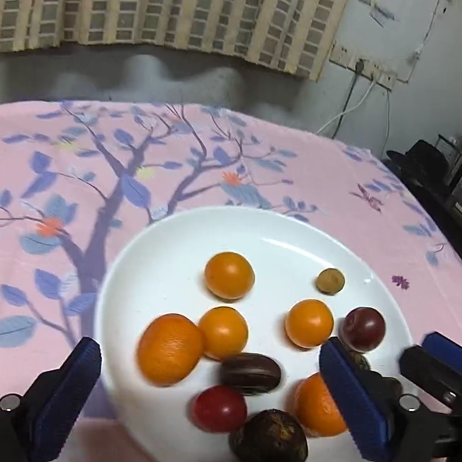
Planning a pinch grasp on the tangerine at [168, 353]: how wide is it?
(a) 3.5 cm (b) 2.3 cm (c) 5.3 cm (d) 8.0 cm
a
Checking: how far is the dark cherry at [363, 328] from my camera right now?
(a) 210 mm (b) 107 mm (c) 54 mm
a
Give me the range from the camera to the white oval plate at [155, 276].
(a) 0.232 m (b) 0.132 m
a
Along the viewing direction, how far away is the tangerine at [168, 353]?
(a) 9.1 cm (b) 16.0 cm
b
